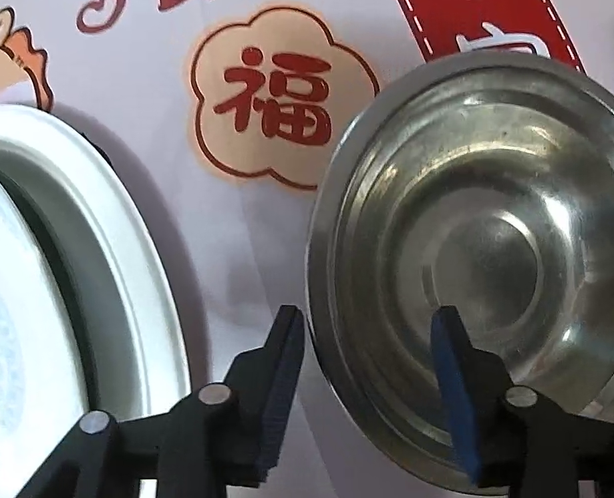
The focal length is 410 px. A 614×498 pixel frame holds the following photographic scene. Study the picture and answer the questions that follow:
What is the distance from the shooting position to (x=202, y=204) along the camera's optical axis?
162mm

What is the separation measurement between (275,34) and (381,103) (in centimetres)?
8.6

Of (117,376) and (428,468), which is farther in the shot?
(117,376)

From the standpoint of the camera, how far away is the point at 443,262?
158mm

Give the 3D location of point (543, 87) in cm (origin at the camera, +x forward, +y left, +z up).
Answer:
(12.1, -8.4, 5.7)

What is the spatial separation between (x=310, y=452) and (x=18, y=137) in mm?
182

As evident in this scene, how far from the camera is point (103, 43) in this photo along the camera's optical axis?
0.17 m

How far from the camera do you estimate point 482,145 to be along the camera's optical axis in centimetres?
14.3

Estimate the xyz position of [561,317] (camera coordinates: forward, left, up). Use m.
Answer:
(0.149, -0.107, -0.032)

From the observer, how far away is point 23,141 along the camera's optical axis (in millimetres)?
144

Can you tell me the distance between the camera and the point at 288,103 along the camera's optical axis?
0.17 m

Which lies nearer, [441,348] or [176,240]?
[441,348]

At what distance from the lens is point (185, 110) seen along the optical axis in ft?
0.54

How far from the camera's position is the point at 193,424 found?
0.07m

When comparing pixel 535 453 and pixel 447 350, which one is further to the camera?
pixel 447 350

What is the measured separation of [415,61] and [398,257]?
0.09m
